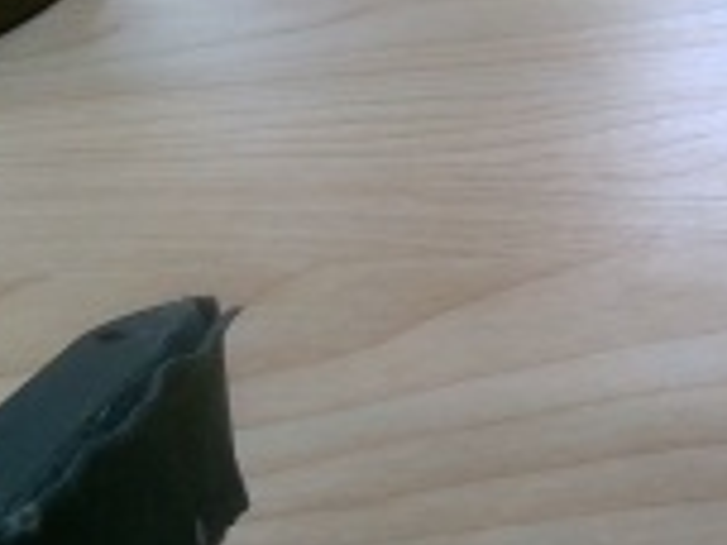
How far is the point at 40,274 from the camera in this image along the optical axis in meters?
0.21

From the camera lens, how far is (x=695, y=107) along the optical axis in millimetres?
210

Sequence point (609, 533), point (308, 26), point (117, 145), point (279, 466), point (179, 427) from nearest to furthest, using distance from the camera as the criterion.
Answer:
point (179, 427), point (609, 533), point (279, 466), point (117, 145), point (308, 26)

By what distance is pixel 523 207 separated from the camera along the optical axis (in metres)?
0.20

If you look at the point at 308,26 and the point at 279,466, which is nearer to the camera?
the point at 279,466

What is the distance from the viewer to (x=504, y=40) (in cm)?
24.4

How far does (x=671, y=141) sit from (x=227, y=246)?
9.0 centimetres

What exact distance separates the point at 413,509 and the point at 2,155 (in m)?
0.14

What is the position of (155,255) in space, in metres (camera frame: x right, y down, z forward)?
(-0.038, -0.003, 0.209)

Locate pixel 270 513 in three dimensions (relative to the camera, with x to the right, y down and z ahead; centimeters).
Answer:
(-1.3, 3.6, 15.8)

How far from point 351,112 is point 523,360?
8.6 centimetres

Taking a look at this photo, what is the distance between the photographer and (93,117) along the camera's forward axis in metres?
0.25

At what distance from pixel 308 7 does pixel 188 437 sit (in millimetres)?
203

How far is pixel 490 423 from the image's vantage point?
16.1 centimetres

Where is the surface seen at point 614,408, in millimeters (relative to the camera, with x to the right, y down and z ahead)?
(39, 21, 158)

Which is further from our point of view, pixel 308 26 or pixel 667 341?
pixel 308 26

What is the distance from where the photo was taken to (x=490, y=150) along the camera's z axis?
0.21m

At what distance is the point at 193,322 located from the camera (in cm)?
9.4

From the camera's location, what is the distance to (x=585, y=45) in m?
0.24

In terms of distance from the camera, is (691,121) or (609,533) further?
(691,121)

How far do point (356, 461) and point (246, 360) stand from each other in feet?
0.10

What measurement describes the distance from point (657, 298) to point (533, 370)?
0.03 m

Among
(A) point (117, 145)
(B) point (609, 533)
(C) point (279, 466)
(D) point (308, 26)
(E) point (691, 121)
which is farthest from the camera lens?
(D) point (308, 26)
